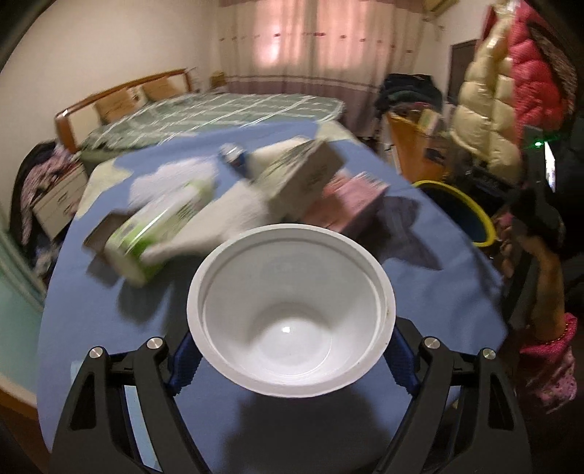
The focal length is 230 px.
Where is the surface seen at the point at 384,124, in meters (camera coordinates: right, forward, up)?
(0.864, 1.721, 1.057)

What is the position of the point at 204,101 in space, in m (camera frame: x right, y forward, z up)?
(-0.895, 1.924, 1.469)

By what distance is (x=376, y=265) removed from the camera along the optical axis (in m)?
0.109

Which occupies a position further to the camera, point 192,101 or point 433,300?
point 192,101

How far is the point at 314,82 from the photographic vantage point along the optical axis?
2480 mm

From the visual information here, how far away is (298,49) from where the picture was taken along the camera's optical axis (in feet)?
7.213

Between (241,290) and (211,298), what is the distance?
20 mm

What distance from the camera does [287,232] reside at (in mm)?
126

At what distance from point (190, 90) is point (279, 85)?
1.264 metres

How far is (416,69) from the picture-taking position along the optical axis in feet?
6.338

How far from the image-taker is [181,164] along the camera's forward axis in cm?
37.5

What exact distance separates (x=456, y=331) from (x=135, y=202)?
1.397 feet

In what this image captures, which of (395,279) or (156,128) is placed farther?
(156,128)

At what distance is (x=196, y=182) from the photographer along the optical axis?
0.255m

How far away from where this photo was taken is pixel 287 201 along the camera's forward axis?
17.4 cm

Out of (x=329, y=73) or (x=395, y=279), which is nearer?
(x=395, y=279)

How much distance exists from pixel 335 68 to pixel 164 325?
10.578 ft

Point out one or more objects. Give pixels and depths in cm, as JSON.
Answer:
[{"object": "white plastic bowl", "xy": [292, 321], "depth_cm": 13.4}, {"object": "pink box", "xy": [350, 200], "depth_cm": 21.0}, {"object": "blue can", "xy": [234, 155], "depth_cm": 36.1}, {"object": "blue tablecloth", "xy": [419, 291], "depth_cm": 19.7}, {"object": "yellow-rimmed bin", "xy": [470, 215], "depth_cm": 43.5}, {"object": "beige box", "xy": [303, 175], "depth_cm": 17.2}]
